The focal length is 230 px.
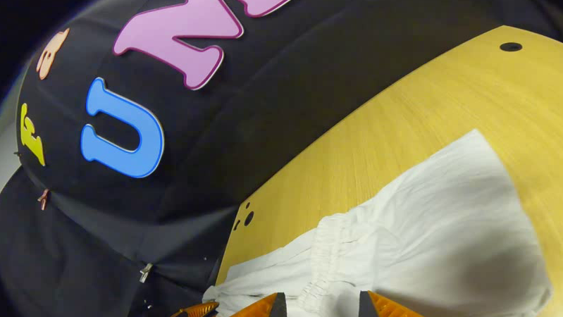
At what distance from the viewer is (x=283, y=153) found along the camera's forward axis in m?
0.622

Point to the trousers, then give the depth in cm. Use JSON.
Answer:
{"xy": [445, 242], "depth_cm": 12.6}

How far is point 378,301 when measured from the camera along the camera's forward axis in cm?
10.5

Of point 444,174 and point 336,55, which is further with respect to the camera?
point 336,55

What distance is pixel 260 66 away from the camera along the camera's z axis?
450mm

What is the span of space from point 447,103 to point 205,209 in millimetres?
765

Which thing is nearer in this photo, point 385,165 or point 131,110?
point 385,165

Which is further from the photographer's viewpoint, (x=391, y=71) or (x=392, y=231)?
(x=391, y=71)

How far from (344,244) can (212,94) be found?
43.9 cm

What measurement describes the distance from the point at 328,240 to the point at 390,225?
0.086 meters

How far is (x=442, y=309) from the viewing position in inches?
3.61

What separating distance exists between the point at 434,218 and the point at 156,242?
0.977 m

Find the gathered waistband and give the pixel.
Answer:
[329, 256]

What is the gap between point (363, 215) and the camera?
10.06 inches

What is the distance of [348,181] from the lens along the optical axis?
39.4 cm

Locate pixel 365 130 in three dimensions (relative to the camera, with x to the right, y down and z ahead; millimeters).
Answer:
(177, -73, 461)

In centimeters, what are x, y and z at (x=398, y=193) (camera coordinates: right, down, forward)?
(13.3, 4.1, 22.9)

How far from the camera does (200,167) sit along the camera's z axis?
616mm

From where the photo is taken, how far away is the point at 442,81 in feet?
1.144
